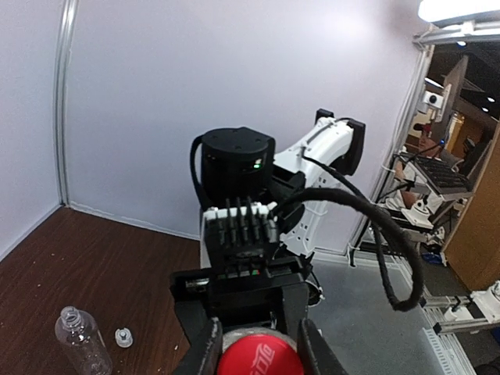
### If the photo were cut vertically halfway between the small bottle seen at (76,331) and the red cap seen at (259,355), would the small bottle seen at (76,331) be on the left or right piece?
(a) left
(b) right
a

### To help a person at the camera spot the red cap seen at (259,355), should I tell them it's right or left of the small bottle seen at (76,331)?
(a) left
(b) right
b

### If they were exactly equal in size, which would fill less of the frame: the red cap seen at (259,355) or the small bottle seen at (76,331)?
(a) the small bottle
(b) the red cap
a

